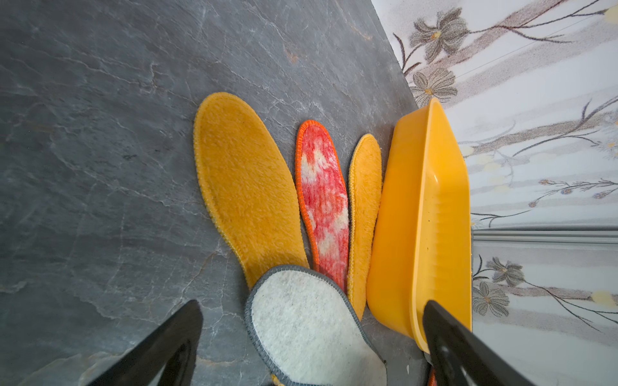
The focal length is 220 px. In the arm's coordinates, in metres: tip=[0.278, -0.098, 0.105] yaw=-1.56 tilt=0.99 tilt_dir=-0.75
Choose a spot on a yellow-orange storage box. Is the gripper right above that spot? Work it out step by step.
Yellow-orange storage box: pixel (417, 217)
Spot straight below the gripper: (224, 281)
Gap right in the image ≈ 0.194 m
Gap up in the image ≈ 0.049 m
Image right, in the arm's axes = (cos(yaw), sin(yaw)) = (cos(-1.56), sin(-1.56)) = (0.011, -1.000)
Image up, in the arm's axes = (-sin(yaw), cos(yaw)) = (1.000, 0.011)
Move = gap right * image right + gap up * image up = 0.194 * (0.011, -1.000) + 0.049 * (1.000, 0.011) = (0.051, -0.193) m
Target = tip + move = (0.278, -0.098) + (0.051, -0.193) = (0.329, -0.291) m
Length of the move = sqrt(0.051^2 + (-0.193)^2) = 0.200 m
Lined up (within 0.02 m)? 0.200 >= 0.02, so no
